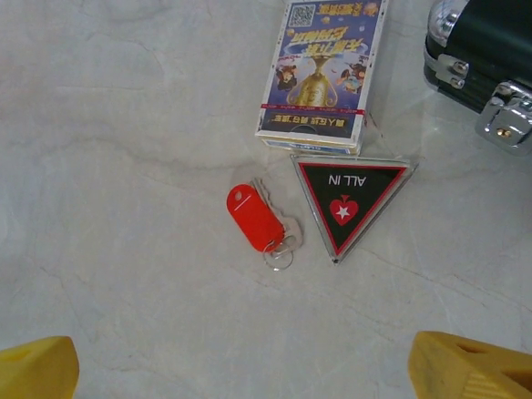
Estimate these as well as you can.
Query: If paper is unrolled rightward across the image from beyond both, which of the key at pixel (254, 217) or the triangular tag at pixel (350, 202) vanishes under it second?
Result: The triangular tag
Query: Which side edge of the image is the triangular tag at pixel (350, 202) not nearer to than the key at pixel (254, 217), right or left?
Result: Left
